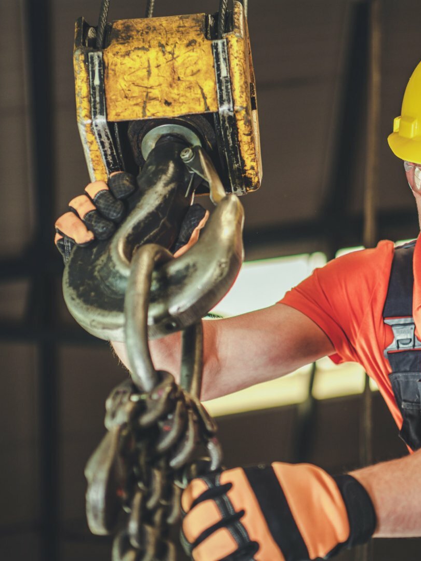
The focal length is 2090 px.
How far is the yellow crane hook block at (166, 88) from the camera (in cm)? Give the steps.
Edge pixels: (227, 0), (228, 192)
Real size: about 20.2 cm
Size in pixels = sqrt((228 - 227)^2 + (192 - 0)^2) = 192 px
Distance = focal length * real size / size in pixels = 2090 * 20.2 / 192 = 219.9 cm
